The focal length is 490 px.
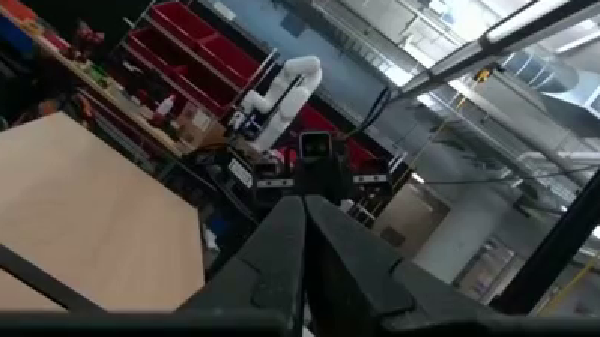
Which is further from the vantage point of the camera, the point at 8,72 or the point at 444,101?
the point at 444,101

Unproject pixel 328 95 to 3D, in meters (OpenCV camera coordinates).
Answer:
(0.284, -0.749, 4.973)

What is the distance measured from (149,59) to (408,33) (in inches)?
96.87

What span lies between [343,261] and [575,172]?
531.9cm

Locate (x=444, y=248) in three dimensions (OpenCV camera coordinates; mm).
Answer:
(1451, 806, 5116)

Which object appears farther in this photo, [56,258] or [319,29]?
[319,29]

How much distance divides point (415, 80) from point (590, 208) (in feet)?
13.325

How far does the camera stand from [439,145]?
5175 mm

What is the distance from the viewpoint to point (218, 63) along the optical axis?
446.2 cm

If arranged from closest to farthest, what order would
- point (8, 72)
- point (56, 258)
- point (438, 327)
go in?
1. point (438, 327)
2. point (56, 258)
3. point (8, 72)

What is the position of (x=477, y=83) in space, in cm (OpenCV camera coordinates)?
(170.0, -82.5, 477.1)

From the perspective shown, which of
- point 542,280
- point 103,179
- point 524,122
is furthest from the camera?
point 524,122

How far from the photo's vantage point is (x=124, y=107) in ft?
9.436

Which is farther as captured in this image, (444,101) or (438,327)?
(444,101)

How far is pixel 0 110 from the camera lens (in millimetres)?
2630

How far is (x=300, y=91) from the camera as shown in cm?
278.4

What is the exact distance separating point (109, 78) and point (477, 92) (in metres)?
3.399

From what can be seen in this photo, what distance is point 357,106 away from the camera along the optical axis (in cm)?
500.6

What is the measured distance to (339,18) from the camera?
4.852m

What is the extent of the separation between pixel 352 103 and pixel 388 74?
0.466 m

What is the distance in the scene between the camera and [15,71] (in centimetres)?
260.6

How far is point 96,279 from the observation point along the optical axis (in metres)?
0.261

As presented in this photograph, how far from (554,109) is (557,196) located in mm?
1318
